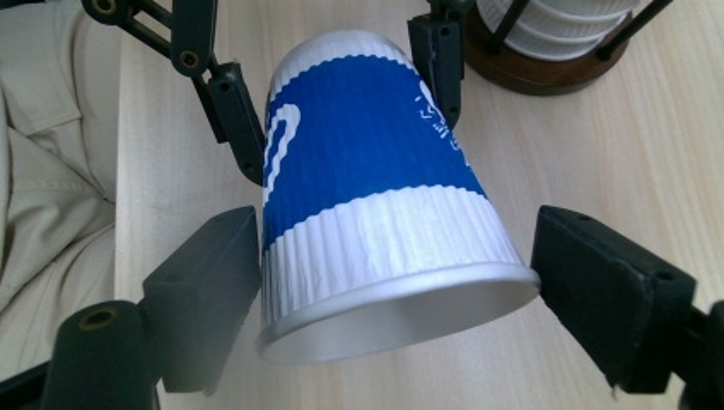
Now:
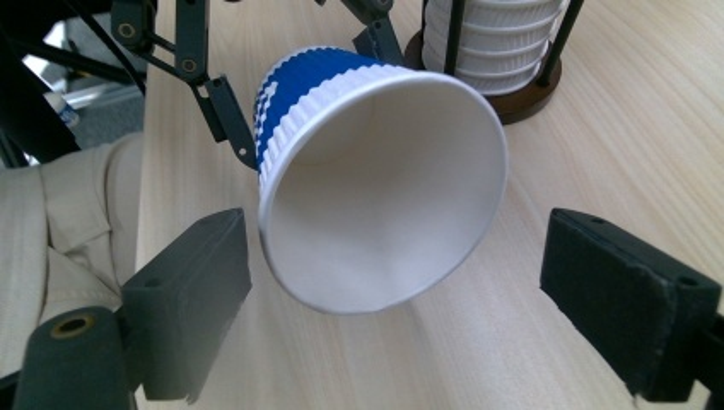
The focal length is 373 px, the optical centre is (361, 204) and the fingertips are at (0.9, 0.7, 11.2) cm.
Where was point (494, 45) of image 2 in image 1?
[572, 7]
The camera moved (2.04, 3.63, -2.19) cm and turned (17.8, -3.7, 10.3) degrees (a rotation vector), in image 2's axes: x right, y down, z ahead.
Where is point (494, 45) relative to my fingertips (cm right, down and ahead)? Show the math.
In image 1: (572, 7)
Lens distortion: small
Without the rotation = (572, 7) rotated by (-17.8, 3.7, -10.3) degrees = (552, 101)
Shift in x = 552 - 494 = 58 px
Pixels from centre = 552 - 361 = 191 px
Depth = (focal length * move right - pixels from centre * move ahead) / shift = (373 * 2.04 - 191 * (-2.19)) / 58 = (760.92 - (-418.29)) / 58 = 1179.21 / 58 = 20.3 cm
Right of the camera ≈ 7.3 cm
Down from the camera ≈ -8.8 cm
From the fingertips = (right, down, depth) - fingertips = (7.3, -8.8, 20.3) - (0.9, 0.7, 11.2) = (6.4, -9.5, 9.1) cm
Would the fingertips close on that exact spot? no
